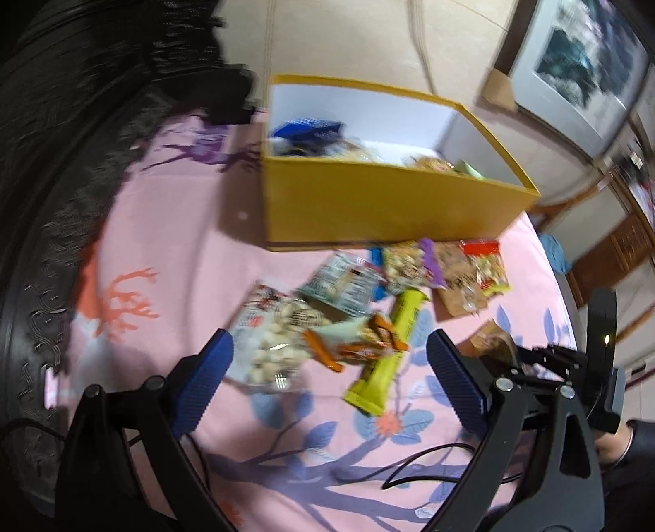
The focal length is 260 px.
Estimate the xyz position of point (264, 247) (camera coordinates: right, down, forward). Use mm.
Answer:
(-69, -20, 270)

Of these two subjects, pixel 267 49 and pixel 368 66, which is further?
pixel 368 66

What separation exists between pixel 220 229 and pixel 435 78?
519mm

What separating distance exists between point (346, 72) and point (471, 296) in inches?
18.13

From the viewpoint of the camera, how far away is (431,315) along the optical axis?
0.26 m

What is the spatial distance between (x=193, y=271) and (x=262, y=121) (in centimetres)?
32.7

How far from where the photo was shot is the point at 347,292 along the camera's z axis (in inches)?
9.18

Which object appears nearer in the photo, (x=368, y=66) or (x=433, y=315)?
(x=433, y=315)

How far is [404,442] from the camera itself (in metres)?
0.18

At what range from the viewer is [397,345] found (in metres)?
0.20

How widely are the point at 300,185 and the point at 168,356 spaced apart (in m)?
0.19

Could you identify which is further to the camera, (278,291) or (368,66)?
(368,66)

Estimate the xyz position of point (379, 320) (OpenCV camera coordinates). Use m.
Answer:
(0.039, 0.041, 0.187)

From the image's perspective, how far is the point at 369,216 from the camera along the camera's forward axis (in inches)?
9.39

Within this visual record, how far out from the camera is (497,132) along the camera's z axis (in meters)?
0.50

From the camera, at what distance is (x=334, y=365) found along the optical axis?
0.702 feet

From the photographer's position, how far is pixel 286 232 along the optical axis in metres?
0.25

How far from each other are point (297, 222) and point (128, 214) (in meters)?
0.24

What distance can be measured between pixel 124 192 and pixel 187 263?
0.584ft

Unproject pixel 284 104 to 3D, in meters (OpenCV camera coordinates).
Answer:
(-0.064, -0.242, 0.324)

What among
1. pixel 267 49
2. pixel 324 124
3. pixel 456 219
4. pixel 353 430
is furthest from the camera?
pixel 267 49

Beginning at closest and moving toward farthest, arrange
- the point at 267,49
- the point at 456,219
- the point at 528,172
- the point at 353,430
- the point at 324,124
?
1. the point at 353,430
2. the point at 456,219
3. the point at 324,124
4. the point at 267,49
5. the point at 528,172

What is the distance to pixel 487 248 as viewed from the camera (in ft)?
0.97
